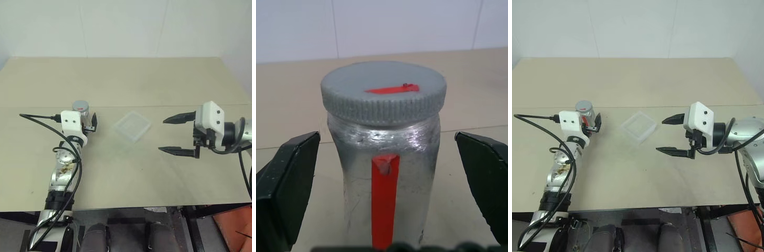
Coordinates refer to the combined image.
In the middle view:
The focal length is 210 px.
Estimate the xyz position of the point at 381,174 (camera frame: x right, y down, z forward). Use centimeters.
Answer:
(0.0, 1.6, 6.9)

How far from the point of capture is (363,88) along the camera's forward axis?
66 millimetres

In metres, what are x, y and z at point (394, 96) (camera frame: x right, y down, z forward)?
(0.004, -0.009, 0.061)

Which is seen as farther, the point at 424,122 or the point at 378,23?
the point at 378,23

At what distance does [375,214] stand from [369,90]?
47 mm

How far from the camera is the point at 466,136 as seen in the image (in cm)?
9.6

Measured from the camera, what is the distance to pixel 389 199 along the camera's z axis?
0.07 m

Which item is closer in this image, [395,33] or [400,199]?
[400,199]

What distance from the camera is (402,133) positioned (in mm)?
65

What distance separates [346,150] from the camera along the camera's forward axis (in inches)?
2.82

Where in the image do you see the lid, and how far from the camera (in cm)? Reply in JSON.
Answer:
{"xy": [384, 94], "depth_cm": 6.2}

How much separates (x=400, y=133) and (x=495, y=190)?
0.04m

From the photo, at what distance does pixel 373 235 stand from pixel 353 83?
0.204 ft

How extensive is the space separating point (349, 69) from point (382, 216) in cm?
5.9

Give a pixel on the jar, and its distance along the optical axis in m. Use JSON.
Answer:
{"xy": [385, 179], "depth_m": 0.070}

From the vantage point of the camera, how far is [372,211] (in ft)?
0.26

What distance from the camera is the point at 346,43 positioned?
50.4cm

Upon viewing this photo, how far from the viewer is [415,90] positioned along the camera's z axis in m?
0.07
